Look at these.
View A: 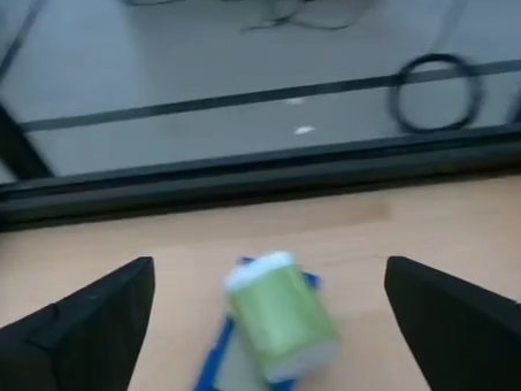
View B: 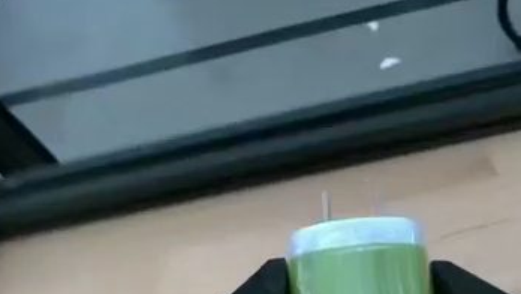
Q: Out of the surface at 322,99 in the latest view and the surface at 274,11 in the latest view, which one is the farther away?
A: The surface at 274,11 in the latest view
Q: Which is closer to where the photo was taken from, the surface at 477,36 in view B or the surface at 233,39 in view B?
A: The surface at 477,36 in view B
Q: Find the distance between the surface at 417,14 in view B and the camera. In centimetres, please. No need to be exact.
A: 146cm
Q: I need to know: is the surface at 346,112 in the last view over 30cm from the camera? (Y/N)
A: N
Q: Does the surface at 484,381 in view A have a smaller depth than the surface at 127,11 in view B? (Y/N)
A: Y
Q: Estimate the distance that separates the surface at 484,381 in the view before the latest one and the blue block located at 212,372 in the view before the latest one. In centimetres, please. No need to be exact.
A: 10cm
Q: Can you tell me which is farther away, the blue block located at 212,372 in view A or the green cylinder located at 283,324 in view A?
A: The blue block
